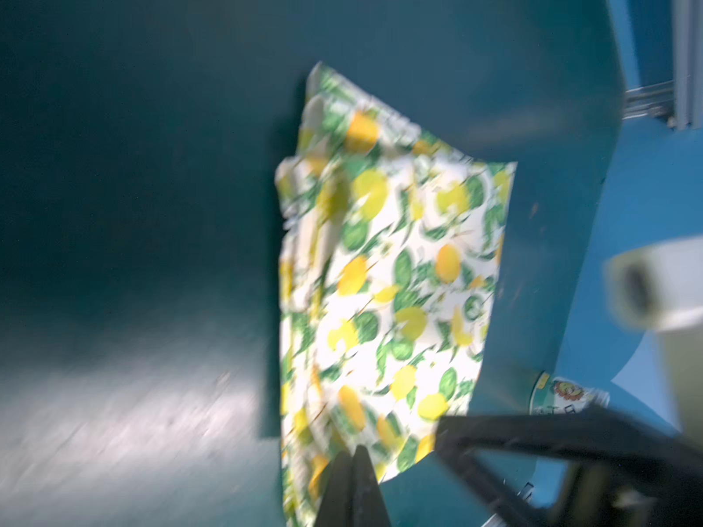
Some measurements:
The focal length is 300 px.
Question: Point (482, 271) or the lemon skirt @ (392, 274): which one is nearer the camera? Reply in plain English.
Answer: The lemon skirt @ (392, 274) is closest.

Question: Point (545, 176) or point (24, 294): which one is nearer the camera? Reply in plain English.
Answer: Point (24, 294) is closest.

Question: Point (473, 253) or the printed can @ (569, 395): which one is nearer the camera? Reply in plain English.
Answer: Point (473, 253) is closest.

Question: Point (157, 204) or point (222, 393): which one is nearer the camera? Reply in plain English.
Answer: Point (157, 204) is closest.

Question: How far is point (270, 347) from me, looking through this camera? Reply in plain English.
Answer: It's roughly 6.1 inches from the lens.

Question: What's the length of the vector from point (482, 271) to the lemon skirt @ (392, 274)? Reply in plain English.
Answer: approx 3.3 inches

